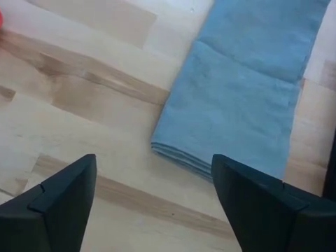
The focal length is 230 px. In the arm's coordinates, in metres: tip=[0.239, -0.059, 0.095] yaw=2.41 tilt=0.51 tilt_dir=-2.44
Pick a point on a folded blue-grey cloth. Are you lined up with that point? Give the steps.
Folded blue-grey cloth: pixel (252, 92)
Where the gripper would land: (141, 161)
Offset right in the image ≈ 0.115 m
Offset up in the image ≈ 0.071 m
Image right, in the arm's axes = (cos(yaw), sin(yaw)) = (cos(2.41), sin(2.41)) = (-0.744, 0.668)
Image up, in the arm's axes = (-sin(yaw), cos(yaw)) = (-0.668, -0.744)
Move = offset right · image right + offset up · image up = 0.115 · (-0.744, 0.668) + 0.071 · (-0.668, -0.744) = (-0.133, 0.024) m
Target = tip + move = (0.239, -0.059) + (-0.133, 0.024) = (0.106, -0.035) m
Distance to move = √((-0.133)² + 0.024²) = 0.135 m
Lined up (within 0.02 m)? 0.135 ≥ 0.02, so no
